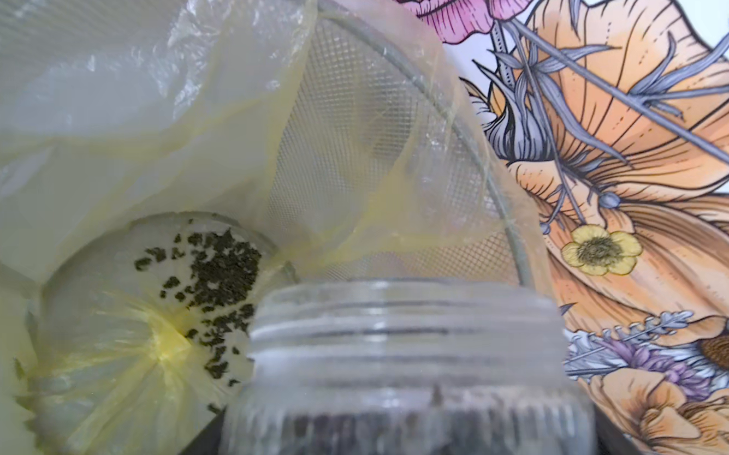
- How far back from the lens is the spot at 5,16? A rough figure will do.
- 13 cm
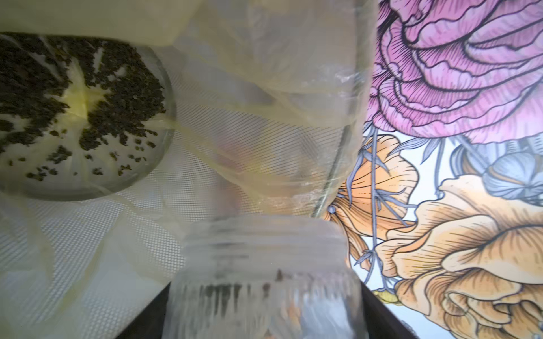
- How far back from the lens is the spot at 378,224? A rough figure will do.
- 31 cm
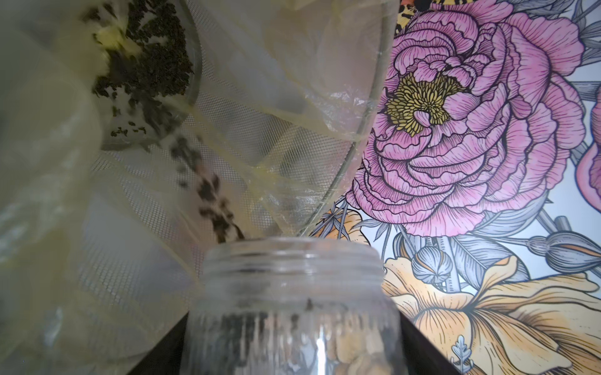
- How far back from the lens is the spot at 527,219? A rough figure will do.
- 27 cm
